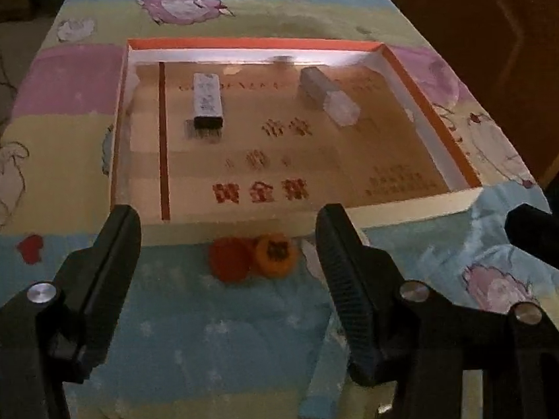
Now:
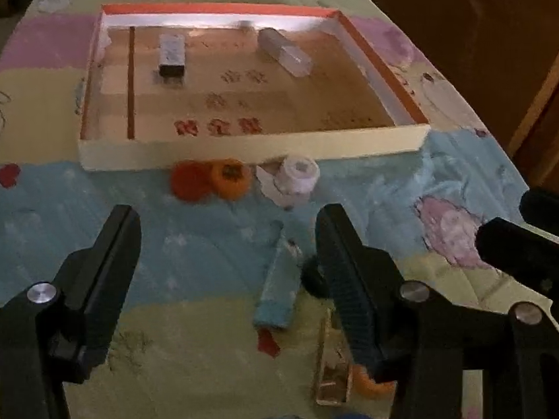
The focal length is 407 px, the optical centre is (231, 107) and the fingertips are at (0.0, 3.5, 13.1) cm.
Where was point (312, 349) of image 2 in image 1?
out of view
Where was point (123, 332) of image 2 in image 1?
out of view
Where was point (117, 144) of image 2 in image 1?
[150, 214]
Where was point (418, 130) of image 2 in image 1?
[471, 194]
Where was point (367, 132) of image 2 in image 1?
[420, 201]
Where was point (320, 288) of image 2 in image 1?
[365, 374]
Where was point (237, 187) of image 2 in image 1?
[283, 267]
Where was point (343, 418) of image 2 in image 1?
out of view
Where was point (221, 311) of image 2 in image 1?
[264, 404]
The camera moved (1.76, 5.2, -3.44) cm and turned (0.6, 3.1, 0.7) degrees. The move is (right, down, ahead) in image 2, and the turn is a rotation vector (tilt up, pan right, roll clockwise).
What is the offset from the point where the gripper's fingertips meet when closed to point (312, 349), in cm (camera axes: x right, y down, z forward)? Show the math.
Match in image 1: out of view, so can't triangulate
Estimated depth ≈ 20.8 cm
Right of the camera ≈ 4.9 cm
Down from the camera ≈ 14.4 cm
From the fingertips = (right, down, depth) − fingertips = (4.9, 14.4, 20.8) − (0.0, 3.5, 13.1) = (4.9, 10.9, 7.7) cm
Between the fingers? no
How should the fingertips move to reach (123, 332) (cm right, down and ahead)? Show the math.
Match in image 1: out of view, so can't triangulate
Estimated depth ≈ 20.3 cm
Right of the camera ≈ -6.2 cm
Down from the camera ≈ 13.0 cm
From the fingertips = (right, down, depth) − fingertips = (-6.2, 13.0, 20.3) − (0.0, 3.5, 13.1) = (-6.2, 9.5, 7.2) cm
Between the fingers? no
